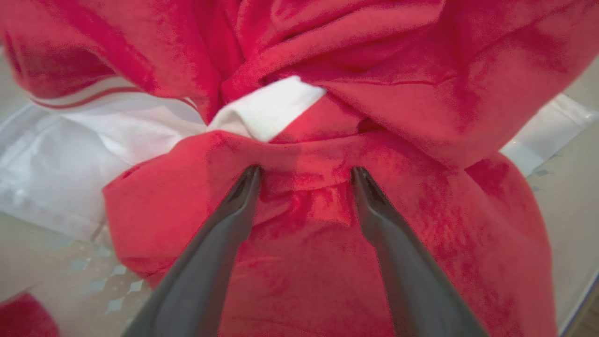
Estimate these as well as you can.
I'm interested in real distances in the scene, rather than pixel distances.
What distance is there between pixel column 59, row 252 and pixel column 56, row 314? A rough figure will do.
It's about 1 inch.
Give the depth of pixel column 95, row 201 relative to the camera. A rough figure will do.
Around 4 inches.
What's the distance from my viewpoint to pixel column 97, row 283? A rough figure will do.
Around 4 inches.
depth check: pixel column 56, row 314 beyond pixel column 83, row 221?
no
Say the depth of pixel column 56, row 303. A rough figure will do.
The camera is 3 inches from pixel column 56, row 303.
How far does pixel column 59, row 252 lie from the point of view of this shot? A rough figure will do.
Pixel column 59, row 252 sits about 4 inches away.
